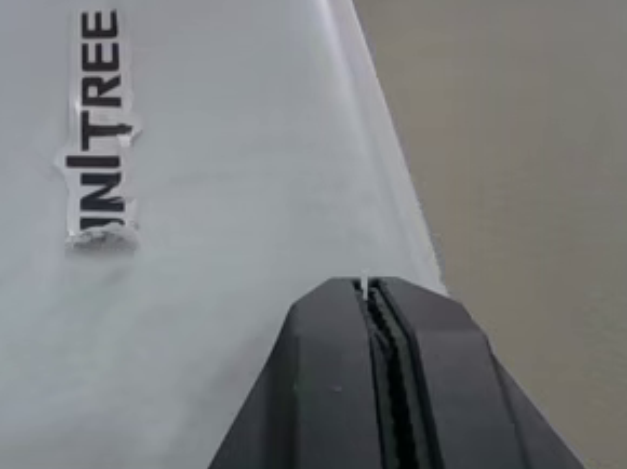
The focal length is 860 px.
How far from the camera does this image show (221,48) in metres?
0.133

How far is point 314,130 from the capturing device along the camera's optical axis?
12.4 cm

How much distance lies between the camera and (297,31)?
13.9cm

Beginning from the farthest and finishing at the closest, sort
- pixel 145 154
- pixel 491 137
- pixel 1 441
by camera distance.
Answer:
pixel 491 137 → pixel 145 154 → pixel 1 441

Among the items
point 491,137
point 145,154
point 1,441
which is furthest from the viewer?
point 491,137

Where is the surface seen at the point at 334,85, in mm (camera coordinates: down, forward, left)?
(-23, 131, -3)

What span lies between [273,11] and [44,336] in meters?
0.068

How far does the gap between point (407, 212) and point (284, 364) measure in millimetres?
53

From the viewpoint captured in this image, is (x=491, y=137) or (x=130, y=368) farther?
(x=491, y=137)

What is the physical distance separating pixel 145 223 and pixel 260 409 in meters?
0.047

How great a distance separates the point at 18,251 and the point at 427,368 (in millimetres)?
62

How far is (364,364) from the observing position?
0.248 feet

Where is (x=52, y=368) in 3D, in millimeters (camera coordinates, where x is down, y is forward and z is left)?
(16, 101, 31)

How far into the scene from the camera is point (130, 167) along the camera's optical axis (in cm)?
11.8

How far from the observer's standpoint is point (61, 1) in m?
0.142

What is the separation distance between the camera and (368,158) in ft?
0.405

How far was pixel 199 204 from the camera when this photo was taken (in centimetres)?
11.4

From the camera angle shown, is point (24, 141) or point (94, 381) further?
point (24, 141)

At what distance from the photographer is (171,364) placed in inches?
3.93

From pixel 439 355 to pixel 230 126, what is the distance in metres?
0.058

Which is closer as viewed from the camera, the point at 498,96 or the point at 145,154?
the point at 145,154

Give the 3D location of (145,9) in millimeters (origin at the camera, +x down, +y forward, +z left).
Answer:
(-36, 139, 27)

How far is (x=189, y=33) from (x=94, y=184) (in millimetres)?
33
